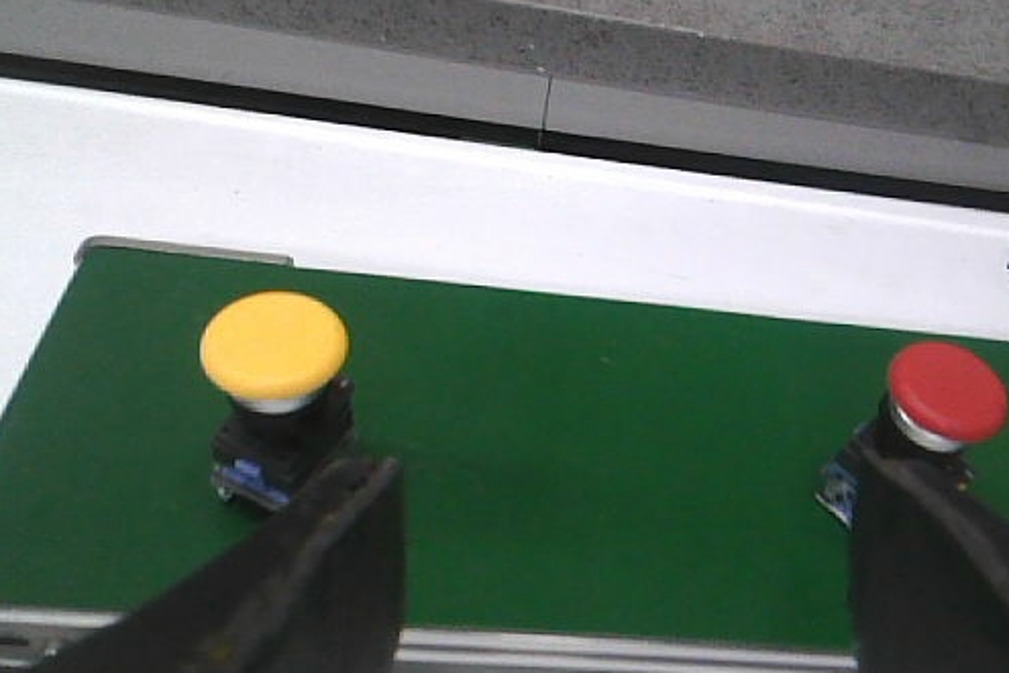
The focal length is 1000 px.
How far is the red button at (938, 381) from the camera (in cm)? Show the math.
Physical size ≈ 3.8 cm
Endpoints: (905, 348), (992, 435)
Size in the image = √((992 − 905)² + (435 − 348)²) = 123 px
Depth = focal length × physical size ÷ size in the image = 1000 × 3.8 ÷ 123 = 30.9 cm
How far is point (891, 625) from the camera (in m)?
0.105
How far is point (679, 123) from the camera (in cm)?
57.1
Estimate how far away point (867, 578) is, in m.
0.112
